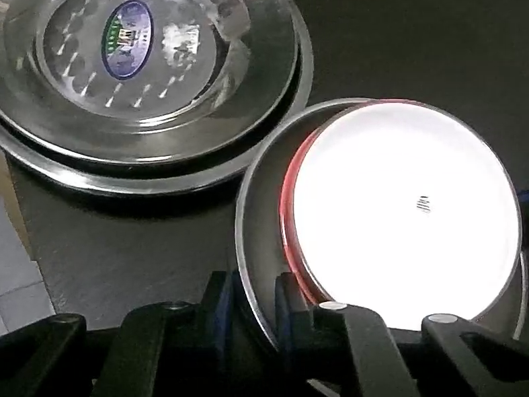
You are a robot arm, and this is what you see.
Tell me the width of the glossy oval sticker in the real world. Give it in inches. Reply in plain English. Roughly 1.0 inches.
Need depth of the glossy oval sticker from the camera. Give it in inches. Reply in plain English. 9.3 inches.
